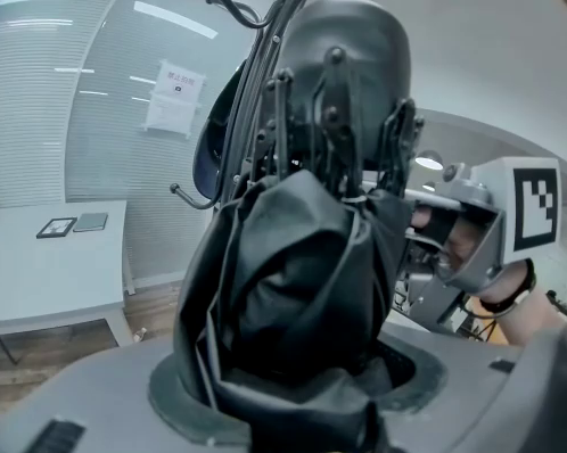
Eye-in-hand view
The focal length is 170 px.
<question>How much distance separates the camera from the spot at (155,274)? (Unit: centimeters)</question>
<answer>133.4 cm</answer>
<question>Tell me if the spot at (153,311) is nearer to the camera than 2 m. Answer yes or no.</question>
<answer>yes</answer>
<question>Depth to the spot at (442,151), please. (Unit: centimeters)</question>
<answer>229.2 cm</answer>
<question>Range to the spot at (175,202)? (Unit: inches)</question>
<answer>49.8 in</answer>
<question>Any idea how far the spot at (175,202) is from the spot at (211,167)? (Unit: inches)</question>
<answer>48.0 in</answer>
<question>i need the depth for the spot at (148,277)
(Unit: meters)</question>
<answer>1.294 m</answer>
